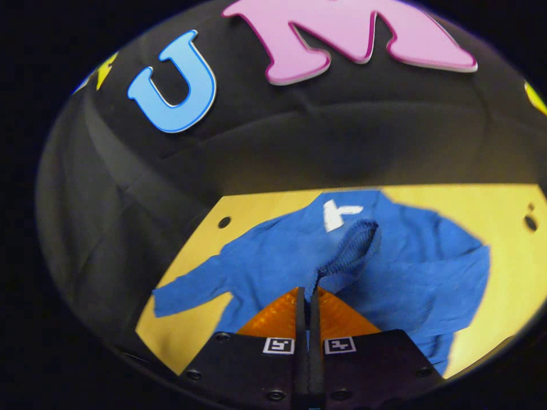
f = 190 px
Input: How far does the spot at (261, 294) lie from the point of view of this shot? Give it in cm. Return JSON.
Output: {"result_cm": 30.8}
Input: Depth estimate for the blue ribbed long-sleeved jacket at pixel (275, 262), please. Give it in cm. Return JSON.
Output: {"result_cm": 35.5}
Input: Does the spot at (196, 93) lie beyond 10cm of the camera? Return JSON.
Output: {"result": true}
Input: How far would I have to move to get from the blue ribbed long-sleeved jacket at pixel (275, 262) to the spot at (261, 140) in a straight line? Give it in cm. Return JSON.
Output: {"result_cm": 30.5}
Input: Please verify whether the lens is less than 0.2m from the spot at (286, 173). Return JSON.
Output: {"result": false}
